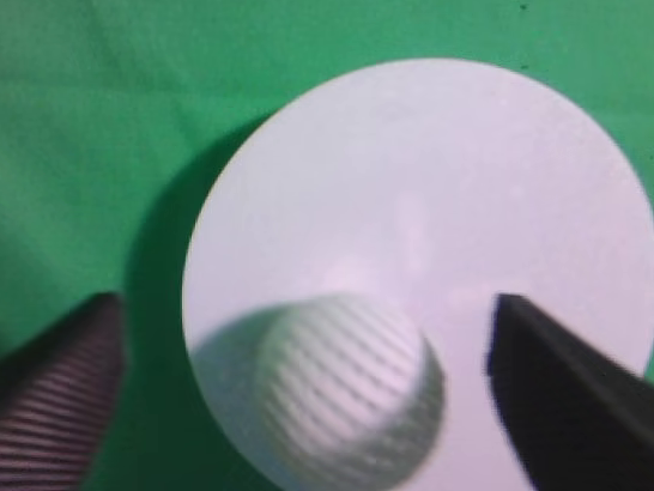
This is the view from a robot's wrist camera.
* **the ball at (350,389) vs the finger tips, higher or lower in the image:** Lower.
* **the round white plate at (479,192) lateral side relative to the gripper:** Right.
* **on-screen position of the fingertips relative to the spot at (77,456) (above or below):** Above.
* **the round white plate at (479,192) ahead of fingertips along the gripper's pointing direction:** 4 centimetres.
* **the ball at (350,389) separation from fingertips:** 2 centimetres.
